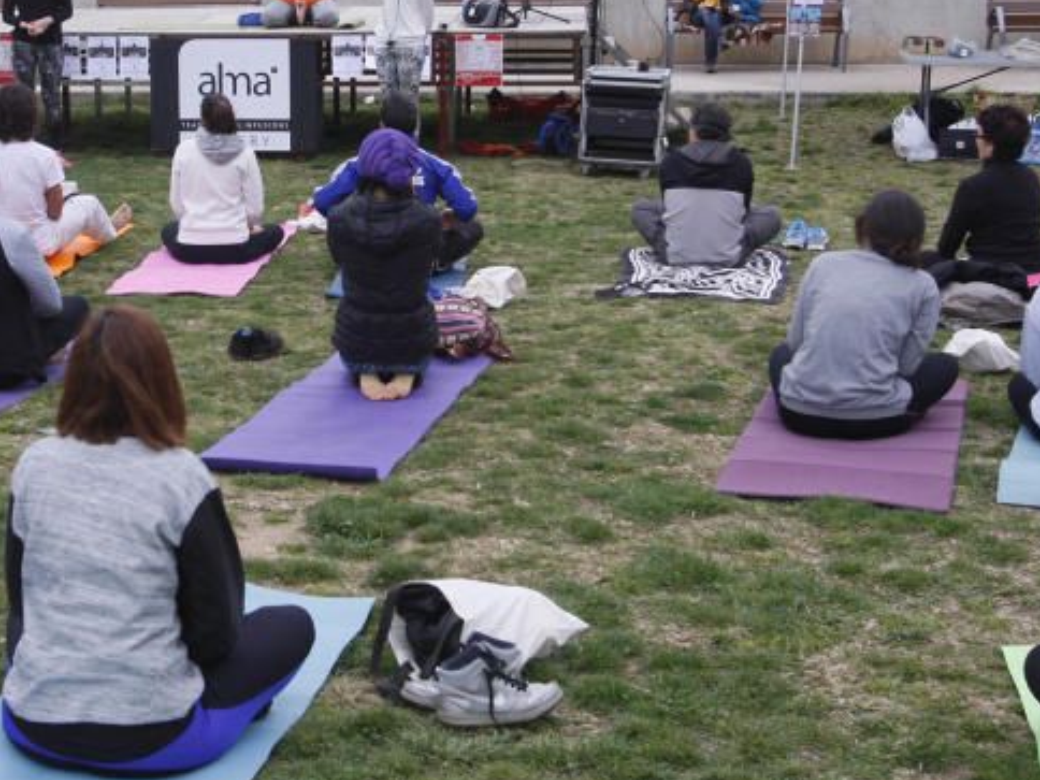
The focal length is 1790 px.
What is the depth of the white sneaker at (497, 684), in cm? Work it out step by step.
Edge pixels: (437, 687), (562, 688)
True size parallel to the image plane ~ 30.9 cm
Apparent size = sqrt((562 - 437)**2 + (688 - 687)**2) = 125 px
Distance from the camera = focal length * true size / apparent size = 1790 * 30.9 / 125 = 442.5 cm
